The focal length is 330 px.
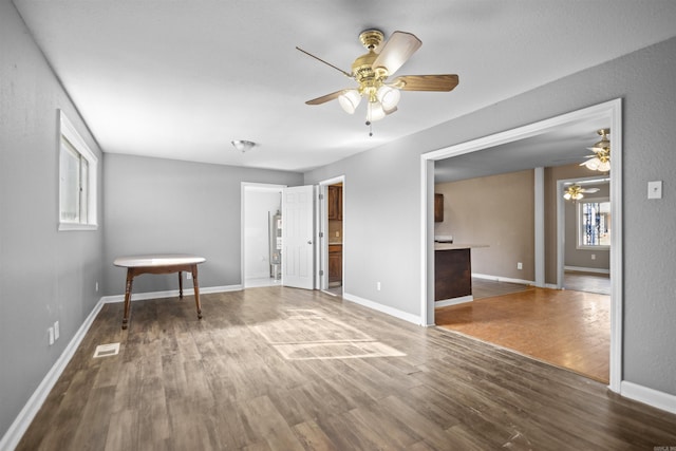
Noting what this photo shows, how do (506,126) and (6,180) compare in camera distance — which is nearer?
(6,180)

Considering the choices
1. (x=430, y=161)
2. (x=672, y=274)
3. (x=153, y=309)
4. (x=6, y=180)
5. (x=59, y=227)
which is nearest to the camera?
(x=6, y=180)

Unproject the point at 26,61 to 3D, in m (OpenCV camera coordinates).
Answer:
(-1.85, -0.97, 1.94)

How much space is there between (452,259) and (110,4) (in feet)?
15.5

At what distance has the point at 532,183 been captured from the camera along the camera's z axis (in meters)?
6.61

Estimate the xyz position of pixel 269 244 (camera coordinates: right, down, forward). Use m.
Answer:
(-1.63, 0.45, 7.80)

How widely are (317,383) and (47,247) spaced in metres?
2.14

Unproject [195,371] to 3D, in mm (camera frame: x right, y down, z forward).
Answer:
(-1139, 1169, 2617)

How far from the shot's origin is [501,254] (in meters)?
7.14

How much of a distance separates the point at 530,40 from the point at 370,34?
1021 millimetres

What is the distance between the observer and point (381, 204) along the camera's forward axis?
4531 mm

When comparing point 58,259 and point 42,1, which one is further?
point 58,259

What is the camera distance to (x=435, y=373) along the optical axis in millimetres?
2564

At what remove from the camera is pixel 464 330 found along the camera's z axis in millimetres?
3660

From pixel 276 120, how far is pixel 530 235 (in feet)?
18.6

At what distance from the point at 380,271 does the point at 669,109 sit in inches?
127

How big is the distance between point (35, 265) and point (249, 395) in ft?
5.24

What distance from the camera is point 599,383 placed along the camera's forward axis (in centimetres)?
238

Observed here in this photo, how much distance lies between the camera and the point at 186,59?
2.29 meters

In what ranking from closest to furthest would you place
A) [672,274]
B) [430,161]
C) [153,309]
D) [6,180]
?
[6,180] < [672,274] < [430,161] < [153,309]

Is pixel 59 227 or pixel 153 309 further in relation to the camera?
pixel 153 309

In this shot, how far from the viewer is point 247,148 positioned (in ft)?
14.7

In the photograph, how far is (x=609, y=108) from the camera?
2283 millimetres
